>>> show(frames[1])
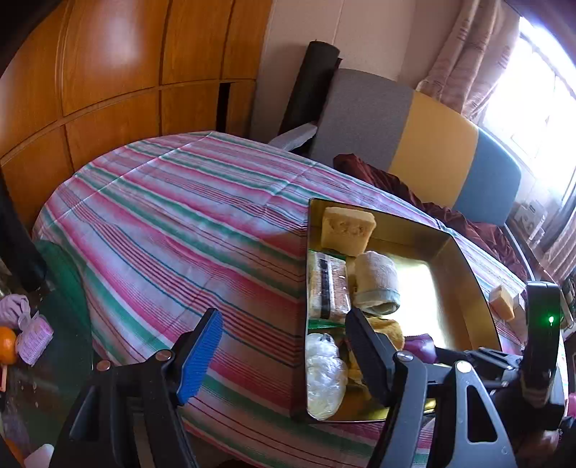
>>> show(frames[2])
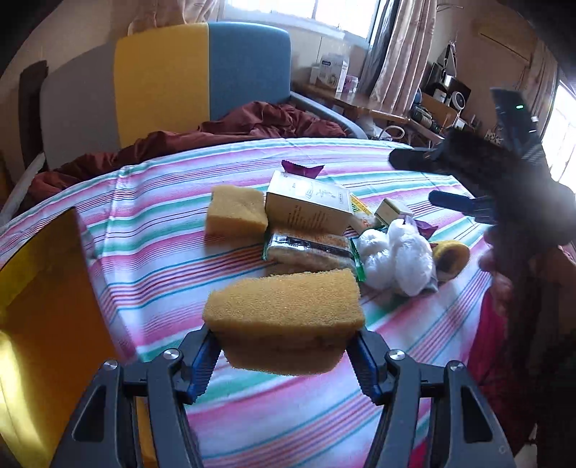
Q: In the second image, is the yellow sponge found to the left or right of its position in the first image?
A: Left.
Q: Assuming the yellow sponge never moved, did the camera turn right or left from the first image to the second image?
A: Right.
